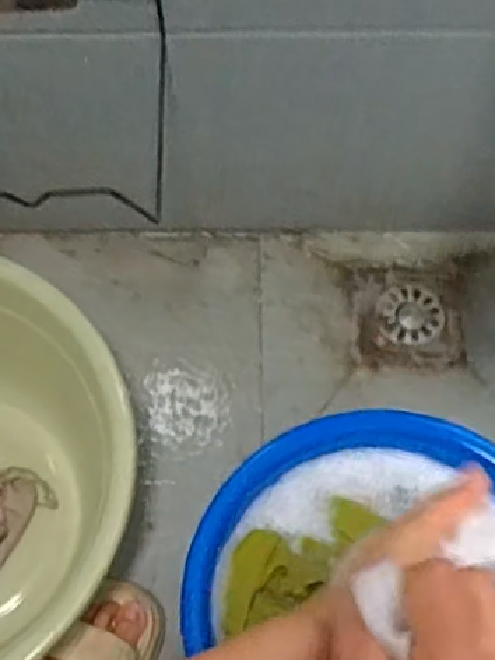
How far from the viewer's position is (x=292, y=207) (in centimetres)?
84.3

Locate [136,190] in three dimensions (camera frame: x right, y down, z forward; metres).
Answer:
(-0.103, -0.128, 0.786)

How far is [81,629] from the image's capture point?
2.357 feet

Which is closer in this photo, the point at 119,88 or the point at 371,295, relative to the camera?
the point at 119,88

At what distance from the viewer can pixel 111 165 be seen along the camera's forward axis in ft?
2.518

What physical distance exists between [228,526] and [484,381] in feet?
1.040

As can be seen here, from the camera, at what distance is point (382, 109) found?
0.762 metres

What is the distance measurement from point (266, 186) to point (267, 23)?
16.9 cm

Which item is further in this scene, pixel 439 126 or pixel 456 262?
pixel 456 262

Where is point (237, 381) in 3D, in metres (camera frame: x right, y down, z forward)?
(-0.011, 0.052, 0.851)

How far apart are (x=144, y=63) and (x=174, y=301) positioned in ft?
0.920

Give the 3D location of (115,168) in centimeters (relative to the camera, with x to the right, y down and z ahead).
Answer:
(-12.0, -14.6, 76.9)

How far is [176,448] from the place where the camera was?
0.815m

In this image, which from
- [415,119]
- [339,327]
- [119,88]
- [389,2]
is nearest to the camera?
[389,2]

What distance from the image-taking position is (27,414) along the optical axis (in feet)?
2.885

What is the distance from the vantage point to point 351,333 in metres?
0.896

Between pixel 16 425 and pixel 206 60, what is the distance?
42.0 cm

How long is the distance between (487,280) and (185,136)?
1.233ft

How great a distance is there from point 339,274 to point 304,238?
5.6cm

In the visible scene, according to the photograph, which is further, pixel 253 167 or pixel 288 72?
pixel 253 167

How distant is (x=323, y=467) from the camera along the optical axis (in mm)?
760

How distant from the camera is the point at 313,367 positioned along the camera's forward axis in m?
0.877

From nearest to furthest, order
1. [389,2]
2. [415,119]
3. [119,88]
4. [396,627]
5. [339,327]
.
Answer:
1. [396,627]
2. [389,2]
3. [119,88]
4. [415,119]
5. [339,327]
